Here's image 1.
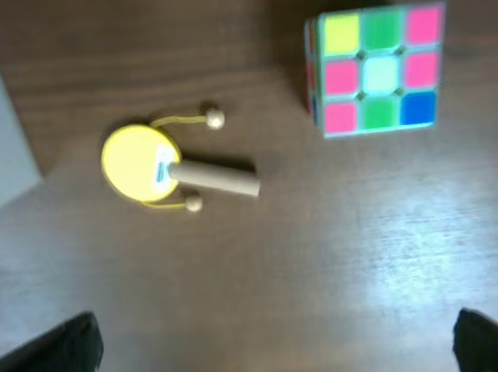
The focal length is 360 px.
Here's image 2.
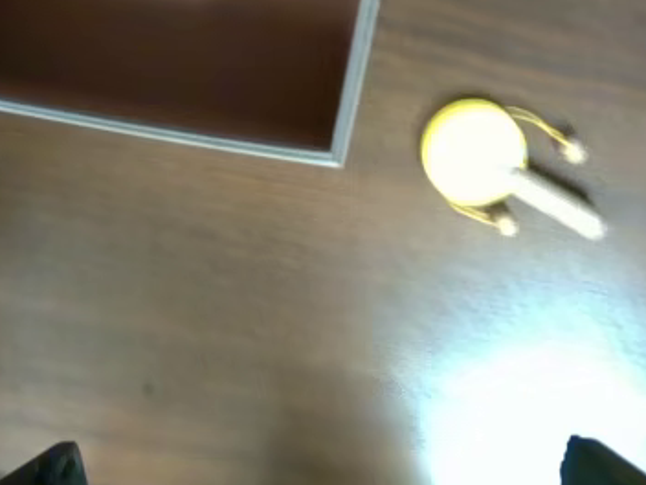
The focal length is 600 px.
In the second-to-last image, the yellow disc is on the left.
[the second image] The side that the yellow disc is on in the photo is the right.
